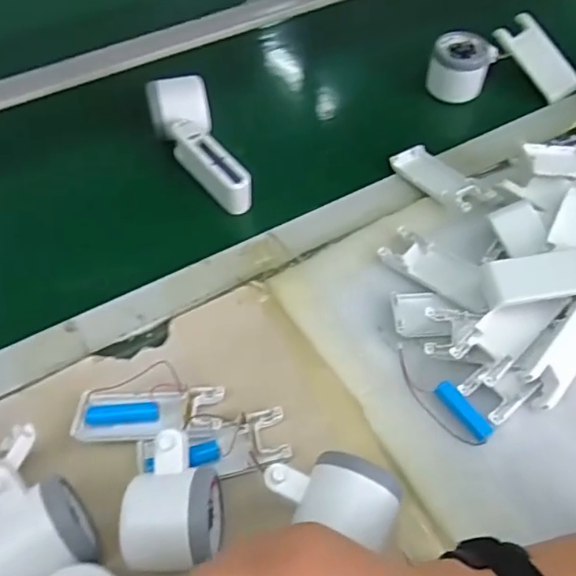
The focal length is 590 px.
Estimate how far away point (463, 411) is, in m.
0.43
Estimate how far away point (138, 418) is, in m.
0.43
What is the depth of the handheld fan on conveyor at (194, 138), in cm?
56.0
